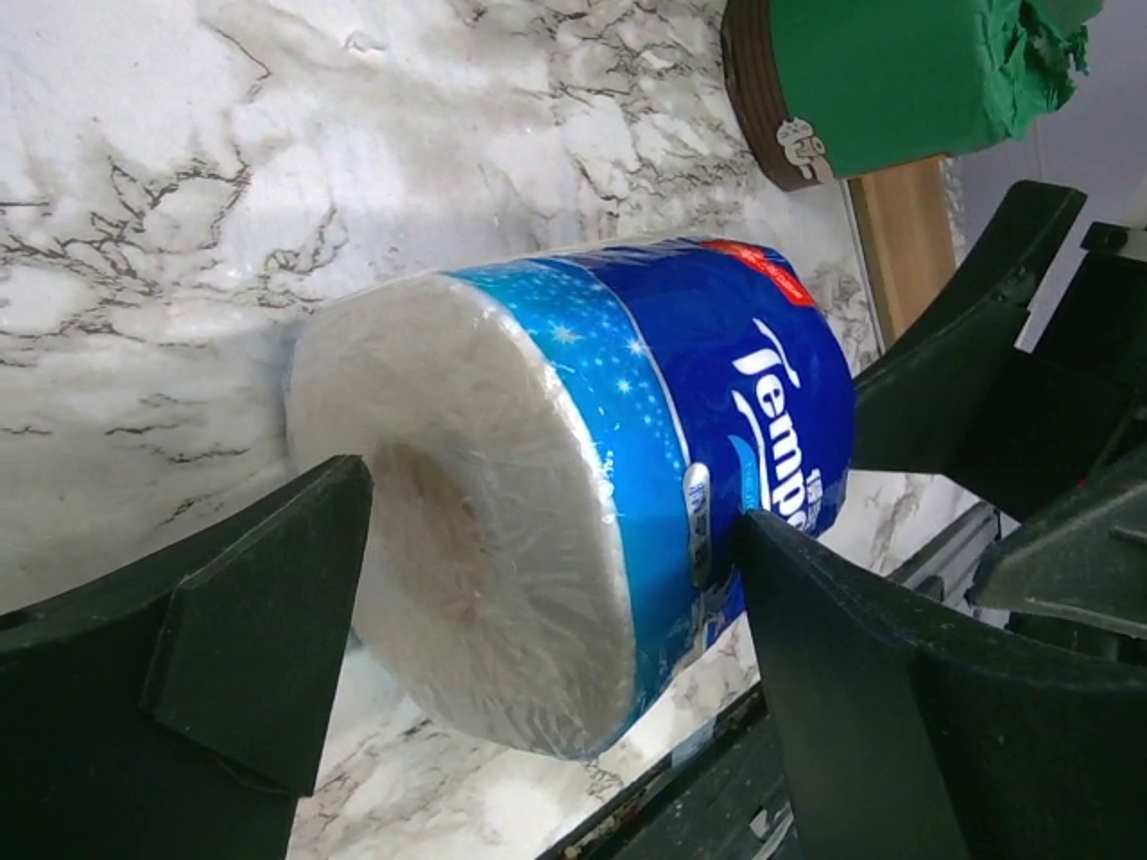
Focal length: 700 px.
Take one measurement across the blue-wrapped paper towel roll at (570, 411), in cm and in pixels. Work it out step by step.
Real size ≈ 8.6 cm
Edge pixels: (517, 261), (667, 683)
Size in the image = √((667 - 517)² + (683 - 261)²) = 448 px
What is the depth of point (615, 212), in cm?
27.9
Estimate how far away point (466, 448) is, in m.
0.129
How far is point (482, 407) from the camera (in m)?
0.124
